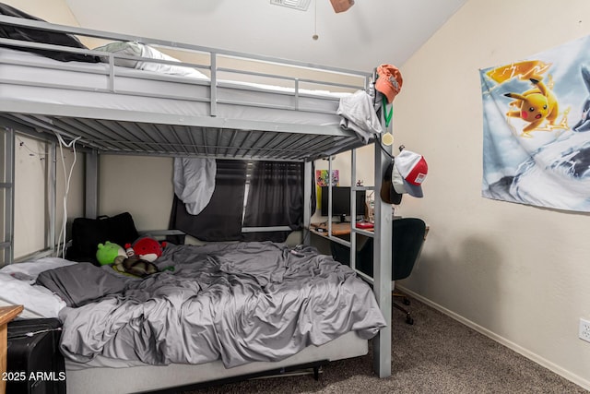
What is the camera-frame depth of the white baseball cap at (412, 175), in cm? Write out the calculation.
Edges: (409, 150), (410, 195)
Physical size across the view: about 25.7 cm
Apparent size = sqrt((410 - 409)^2 + (195 - 150)^2) = 45 px
Focal length: about 270 px
Distance from the camera = focal length * physical size / apparent size = 270 * 25.7 / 45 = 154.2 cm
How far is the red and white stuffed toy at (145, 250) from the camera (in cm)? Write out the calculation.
Edges: (125, 244), (162, 254)
Physical size across the view: about 32.7 cm
Apparent size = sqrt((162 - 125)^2 + (254 - 244)^2) = 38 px
Distance from the camera = focal length * physical size / apparent size = 270 * 32.7 / 38 = 232.3 cm
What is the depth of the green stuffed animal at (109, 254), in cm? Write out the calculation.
Edges: (95, 253), (126, 253)
Physical size across the view: about 23.6 cm
Apparent size = 126 - 95 = 31 px
Distance from the camera = focal length * physical size / apparent size = 270 * 23.6 / 31 = 205.5 cm
